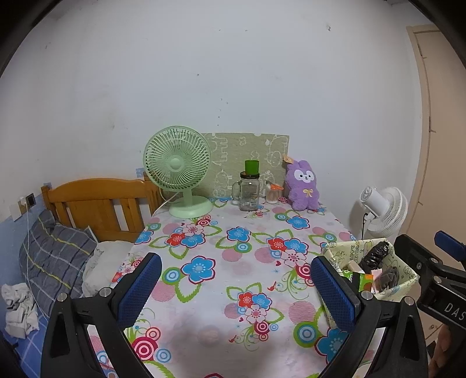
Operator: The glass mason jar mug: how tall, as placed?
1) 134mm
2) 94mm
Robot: 1
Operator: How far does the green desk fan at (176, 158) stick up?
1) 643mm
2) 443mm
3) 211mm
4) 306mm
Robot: 4
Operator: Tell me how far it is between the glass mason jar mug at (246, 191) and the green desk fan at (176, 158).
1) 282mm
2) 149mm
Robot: 1
